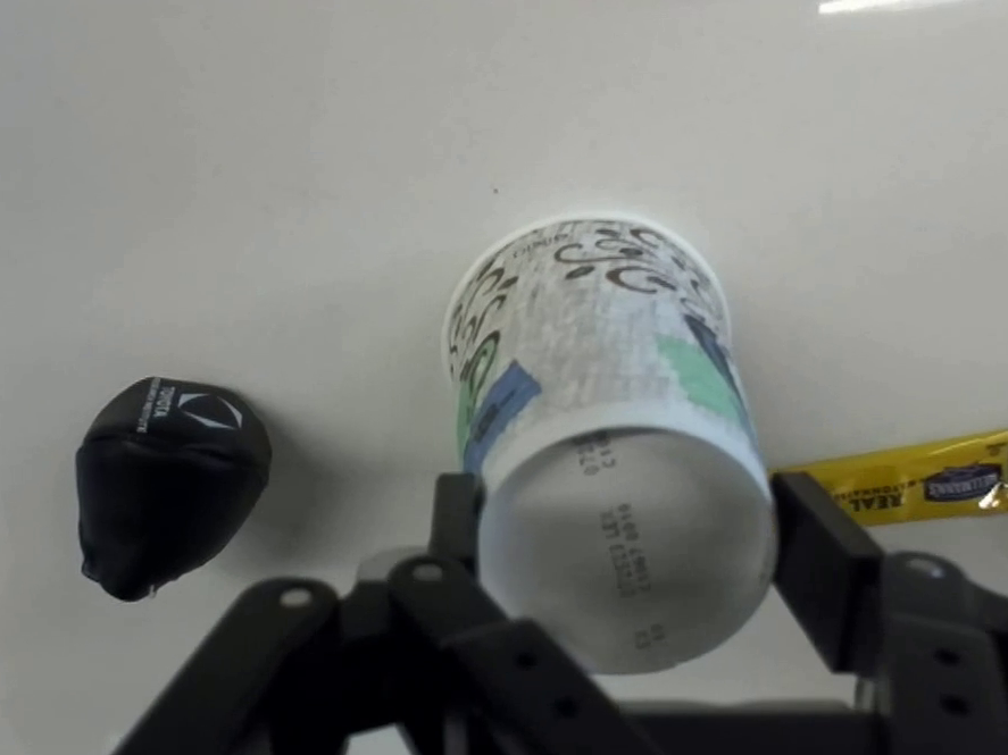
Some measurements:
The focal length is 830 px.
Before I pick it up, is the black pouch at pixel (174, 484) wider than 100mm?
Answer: No
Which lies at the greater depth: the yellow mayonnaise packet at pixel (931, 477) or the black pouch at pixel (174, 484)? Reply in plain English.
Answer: Probably the yellow mayonnaise packet.
